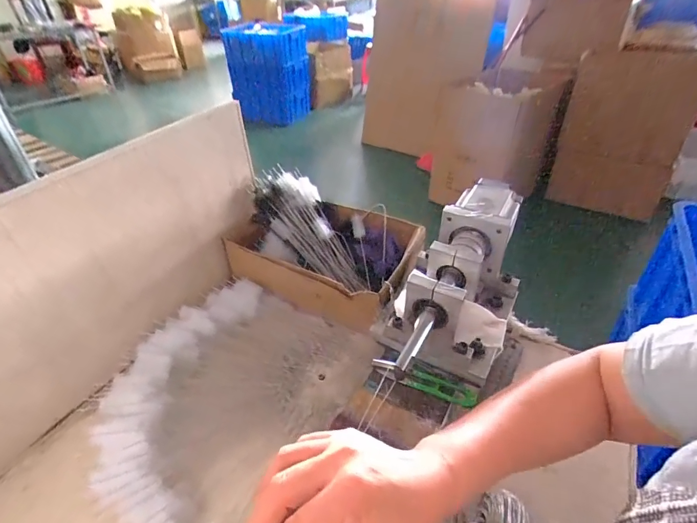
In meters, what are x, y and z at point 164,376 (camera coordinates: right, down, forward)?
(-0.228, 0.143, 0.491)

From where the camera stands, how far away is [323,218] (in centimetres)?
67.5

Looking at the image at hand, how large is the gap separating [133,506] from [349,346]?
0.312 metres

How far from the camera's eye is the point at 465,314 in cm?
48.0

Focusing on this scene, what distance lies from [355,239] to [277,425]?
31.7cm

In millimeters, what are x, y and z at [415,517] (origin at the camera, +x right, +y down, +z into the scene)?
(42, 159, 248)

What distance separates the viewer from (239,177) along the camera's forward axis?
2.146ft

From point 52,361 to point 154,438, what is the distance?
16.4 cm

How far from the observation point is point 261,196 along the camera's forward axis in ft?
2.140

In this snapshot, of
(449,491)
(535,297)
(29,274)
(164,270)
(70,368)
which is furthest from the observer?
(535,297)

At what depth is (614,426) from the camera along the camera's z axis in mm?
334

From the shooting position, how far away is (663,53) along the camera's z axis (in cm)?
206.0

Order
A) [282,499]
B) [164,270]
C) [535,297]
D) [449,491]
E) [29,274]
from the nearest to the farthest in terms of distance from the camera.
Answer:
[282,499] → [449,491] → [29,274] → [164,270] → [535,297]

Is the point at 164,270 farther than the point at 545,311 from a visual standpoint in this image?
No

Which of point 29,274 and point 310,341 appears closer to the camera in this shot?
point 29,274

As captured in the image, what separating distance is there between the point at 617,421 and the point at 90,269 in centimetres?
57.4

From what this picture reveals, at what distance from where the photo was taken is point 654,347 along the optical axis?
28.7cm

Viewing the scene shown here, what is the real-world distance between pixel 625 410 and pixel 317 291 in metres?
0.378

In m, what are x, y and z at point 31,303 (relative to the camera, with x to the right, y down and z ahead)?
(-0.348, 0.046, 0.436)

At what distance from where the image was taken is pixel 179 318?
1.836 ft

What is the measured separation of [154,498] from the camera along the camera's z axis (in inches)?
15.65

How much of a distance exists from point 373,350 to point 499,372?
173 mm

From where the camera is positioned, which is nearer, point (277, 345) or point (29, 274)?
point (29, 274)
